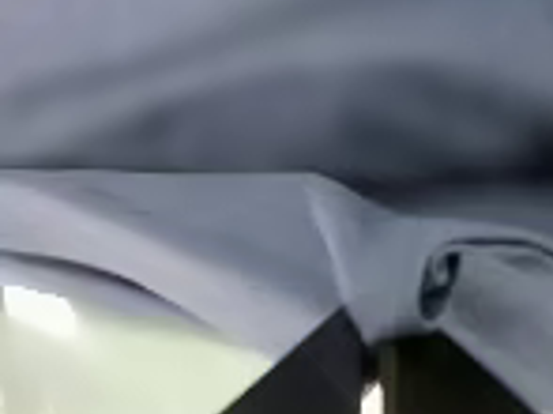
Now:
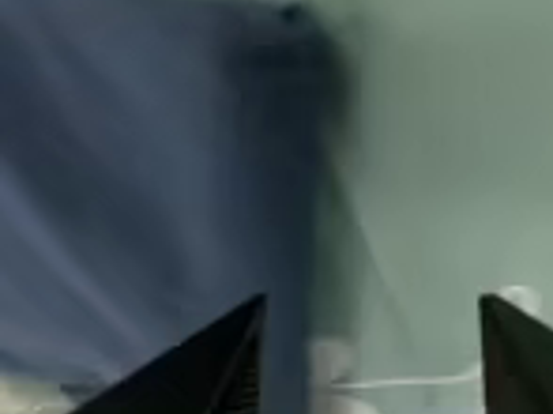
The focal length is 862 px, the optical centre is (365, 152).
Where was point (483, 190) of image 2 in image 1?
out of view
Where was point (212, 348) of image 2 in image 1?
on the gripper
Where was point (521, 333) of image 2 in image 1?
on the gripper
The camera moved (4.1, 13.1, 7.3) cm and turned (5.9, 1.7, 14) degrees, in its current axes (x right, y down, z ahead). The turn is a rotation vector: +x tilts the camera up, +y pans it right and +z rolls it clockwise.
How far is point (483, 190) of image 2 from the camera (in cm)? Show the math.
Same point in image 1: out of view, so can't triangulate
Depth by eye ≈ 20.1 cm
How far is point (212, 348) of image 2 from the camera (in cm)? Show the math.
Same point in image 1: it moves with the camera, so can't triangulate
Depth by eye ≈ 15.9 cm
